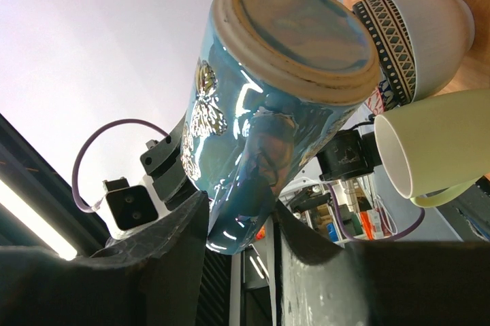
> can u tell if the handle is left or right of gripper
It's right for the handle.
> Operator check: the blue butterfly mug left or right of TCP?
Right!
> How far in front of the tool tip does the handle sit along the gripper's pointing direction, ignoring sideways offset?
7.7 cm from the fingertips.
> In the approach direction, what's the distance between the fingertips and the blue butterfly mug?
About 1.8 cm, forward only.
